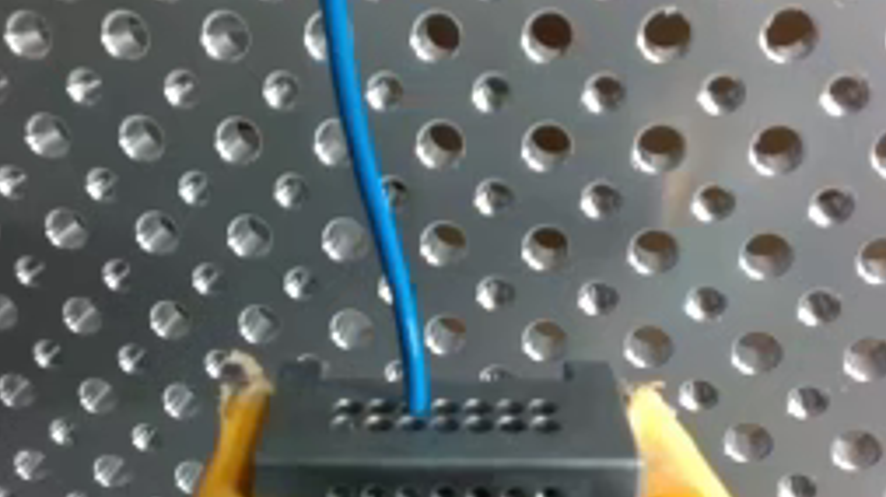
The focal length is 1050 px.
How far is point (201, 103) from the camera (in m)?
0.203
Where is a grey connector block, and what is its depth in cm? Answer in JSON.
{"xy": [513, 463], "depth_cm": 11.5}
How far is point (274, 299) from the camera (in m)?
0.218
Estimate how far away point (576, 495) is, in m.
0.116
